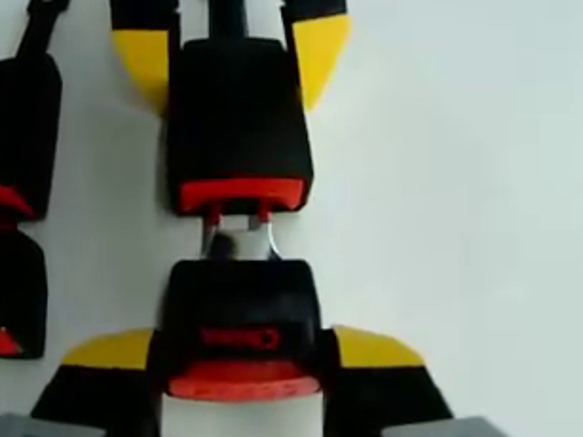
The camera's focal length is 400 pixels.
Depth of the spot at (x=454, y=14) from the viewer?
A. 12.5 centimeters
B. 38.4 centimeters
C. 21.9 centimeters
C
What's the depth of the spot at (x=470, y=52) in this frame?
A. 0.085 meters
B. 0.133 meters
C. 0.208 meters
C
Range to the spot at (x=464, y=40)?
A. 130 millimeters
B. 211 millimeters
B
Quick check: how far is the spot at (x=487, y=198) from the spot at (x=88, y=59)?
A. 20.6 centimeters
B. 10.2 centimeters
A
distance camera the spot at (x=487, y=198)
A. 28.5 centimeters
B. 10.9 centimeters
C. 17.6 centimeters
C
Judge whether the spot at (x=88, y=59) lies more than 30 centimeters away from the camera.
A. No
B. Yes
A
